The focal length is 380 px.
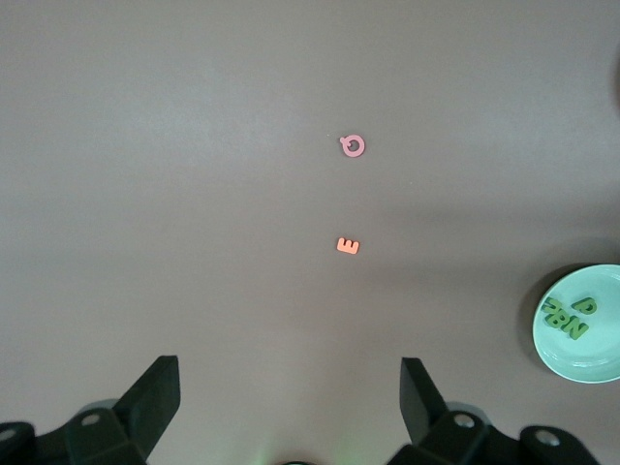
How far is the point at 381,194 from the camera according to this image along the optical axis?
1.926 ft

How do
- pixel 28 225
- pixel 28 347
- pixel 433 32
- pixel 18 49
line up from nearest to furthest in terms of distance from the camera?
pixel 433 32
pixel 18 49
pixel 28 225
pixel 28 347

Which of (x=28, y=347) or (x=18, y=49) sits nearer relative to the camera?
(x=18, y=49)

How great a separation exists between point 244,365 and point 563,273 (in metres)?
0.550

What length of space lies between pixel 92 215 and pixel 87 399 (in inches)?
13.72

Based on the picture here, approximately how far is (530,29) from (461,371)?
1.769 ft

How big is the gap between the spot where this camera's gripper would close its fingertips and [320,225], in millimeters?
445

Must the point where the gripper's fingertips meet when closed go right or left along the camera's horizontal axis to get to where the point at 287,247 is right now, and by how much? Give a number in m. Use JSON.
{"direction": "left", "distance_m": 0.032}

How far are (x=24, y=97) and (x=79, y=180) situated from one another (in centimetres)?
14.9

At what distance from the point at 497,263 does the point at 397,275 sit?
6.27 inches

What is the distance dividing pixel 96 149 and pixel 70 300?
269mm

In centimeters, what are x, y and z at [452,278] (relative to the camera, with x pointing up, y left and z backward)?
(-6.8, -22.6, -60.7)

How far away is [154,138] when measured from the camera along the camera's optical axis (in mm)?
589

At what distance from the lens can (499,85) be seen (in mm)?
546

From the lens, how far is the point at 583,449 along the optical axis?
0.094m

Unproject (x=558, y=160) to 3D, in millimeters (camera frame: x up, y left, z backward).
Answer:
(115, -371, -562)

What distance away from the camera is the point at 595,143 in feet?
1.820

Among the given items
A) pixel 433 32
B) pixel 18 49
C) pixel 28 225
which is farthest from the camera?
pixel 28 225

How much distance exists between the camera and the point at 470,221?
0.588 meters

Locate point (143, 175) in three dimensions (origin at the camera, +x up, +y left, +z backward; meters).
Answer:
(0.098, 0.272, -0.602)

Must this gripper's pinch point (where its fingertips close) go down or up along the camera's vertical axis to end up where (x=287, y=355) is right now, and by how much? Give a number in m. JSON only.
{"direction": "down", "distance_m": 0.143}

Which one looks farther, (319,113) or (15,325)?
(15,325)

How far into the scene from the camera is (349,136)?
56.8cm

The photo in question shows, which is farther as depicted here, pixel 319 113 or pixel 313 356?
pixel 313 356

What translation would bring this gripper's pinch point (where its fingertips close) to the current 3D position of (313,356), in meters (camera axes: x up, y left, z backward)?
(-0.145, -0.011, -0.483)

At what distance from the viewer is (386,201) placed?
0.589 meters

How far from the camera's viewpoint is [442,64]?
1.789 ft
